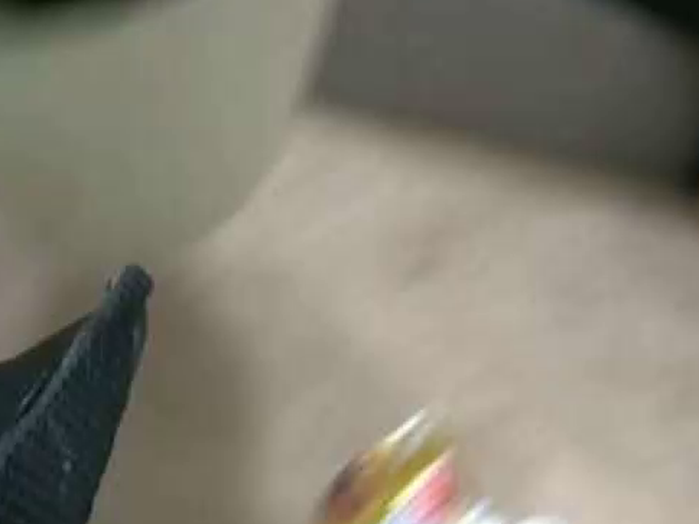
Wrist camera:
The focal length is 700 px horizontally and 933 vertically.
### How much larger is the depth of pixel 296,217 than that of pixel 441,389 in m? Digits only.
0.087

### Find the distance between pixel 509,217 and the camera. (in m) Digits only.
0.714

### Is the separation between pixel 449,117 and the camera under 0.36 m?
no

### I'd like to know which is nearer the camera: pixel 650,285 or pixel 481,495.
pixel 481,495

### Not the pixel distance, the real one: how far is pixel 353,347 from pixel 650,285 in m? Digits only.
0.401

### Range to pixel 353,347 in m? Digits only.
0.489

